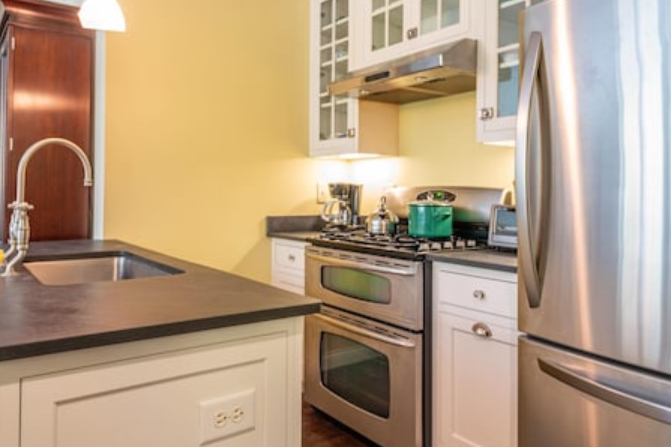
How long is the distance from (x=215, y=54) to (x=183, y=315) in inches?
87.1

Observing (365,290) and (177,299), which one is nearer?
(177,299)

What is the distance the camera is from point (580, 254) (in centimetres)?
145

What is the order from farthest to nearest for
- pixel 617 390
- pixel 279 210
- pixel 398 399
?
pixel 279 210 > pixel 398 399 > pixel 617 390

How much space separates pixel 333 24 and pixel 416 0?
0.70 metres

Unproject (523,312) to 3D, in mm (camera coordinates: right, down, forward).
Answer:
(559, 266, 1647)

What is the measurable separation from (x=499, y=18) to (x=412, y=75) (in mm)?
434

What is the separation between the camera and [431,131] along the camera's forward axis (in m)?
2.99

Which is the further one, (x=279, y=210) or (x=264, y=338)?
(x=279, y=210)

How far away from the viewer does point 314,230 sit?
3390 millimetres

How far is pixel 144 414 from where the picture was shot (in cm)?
98

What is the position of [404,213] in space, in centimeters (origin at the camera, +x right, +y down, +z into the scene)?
(39, -6, 305)

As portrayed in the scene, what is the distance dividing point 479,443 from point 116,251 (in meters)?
1.62

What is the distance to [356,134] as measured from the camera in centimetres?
298

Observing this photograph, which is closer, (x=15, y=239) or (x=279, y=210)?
(x=15, y=239)

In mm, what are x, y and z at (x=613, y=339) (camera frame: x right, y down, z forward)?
(688, 288, 1395)

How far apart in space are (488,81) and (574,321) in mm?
1253

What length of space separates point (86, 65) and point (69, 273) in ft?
3.85

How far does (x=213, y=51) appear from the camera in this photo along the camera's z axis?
287 centimetres

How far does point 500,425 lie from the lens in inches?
78.2

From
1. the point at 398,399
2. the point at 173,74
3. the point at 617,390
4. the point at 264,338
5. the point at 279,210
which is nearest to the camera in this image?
the point at 264,338

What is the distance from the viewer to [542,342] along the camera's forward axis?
5.23ft

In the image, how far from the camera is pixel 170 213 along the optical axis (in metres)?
2.75
